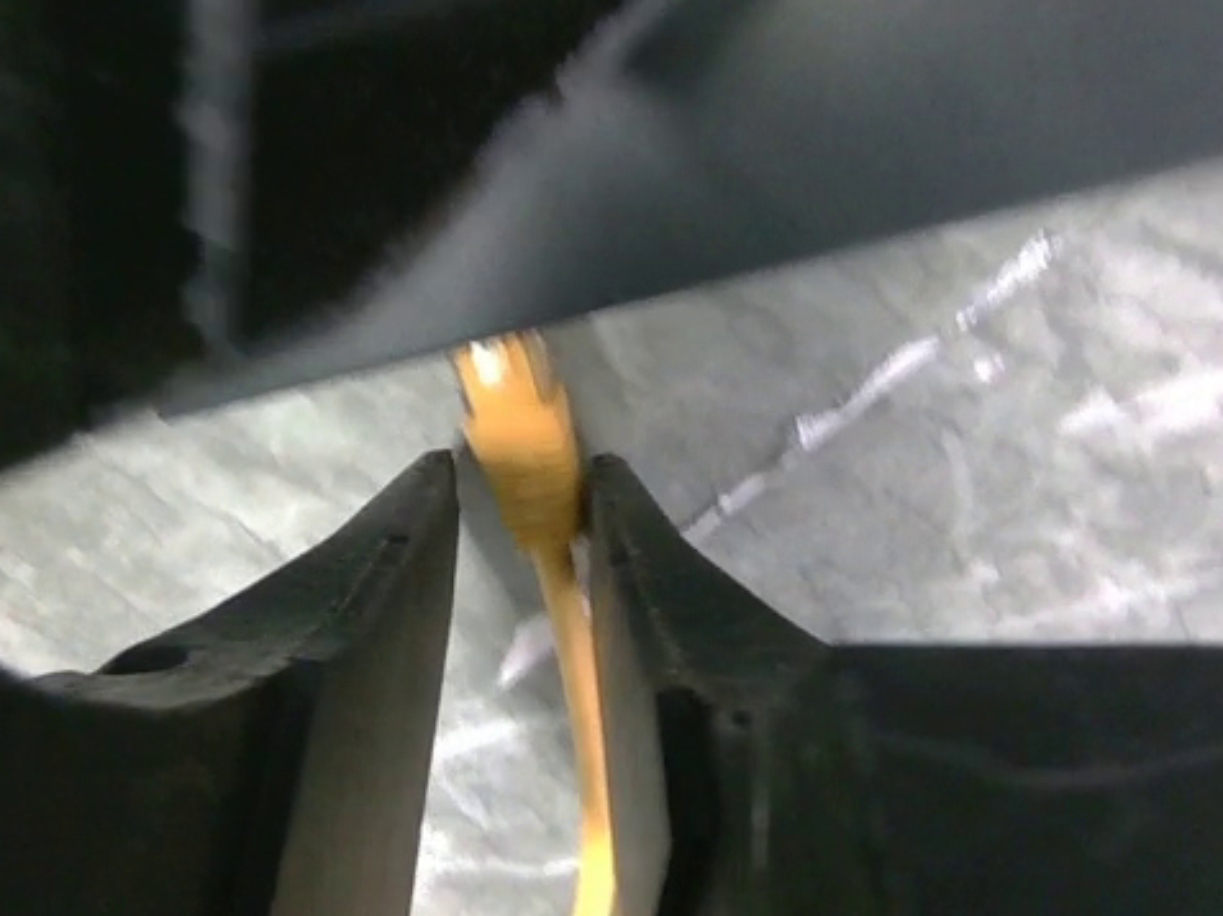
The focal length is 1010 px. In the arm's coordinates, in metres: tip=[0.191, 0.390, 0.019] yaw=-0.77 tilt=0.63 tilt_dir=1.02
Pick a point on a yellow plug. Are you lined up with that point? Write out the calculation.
Yellow plug: at (521, 437)
Going straight down, the gripper lands at: (519, 481)
Error right in the picture ≈ 0.002 m
Error up in the picture ≈ 0.008 m
Picture right, in the arm's axes = (cos(yaw), sin(yaw)) = (cos(-0.77), sin(-0.77)) = (0.718, -0.696)
Picture up, in the arm's axes = (-sin(yaw), cos(yaw)) = (0.696, 0.718)
Move = error right × picture right + error up × picture up = 0.002 × (0.718, -0.696) + 0.008 × (0.696, 0.718) = (0.007, 0.004) m
New position = tip + move = (0.191, 0.390) + (0.007, 0.004) = (0.198, 0.394) m
Distance to move = √(0.007² + 0.004²) = 0.008 m
Lined up (within 0.02 m)? 0.008 < 0.02, so yes
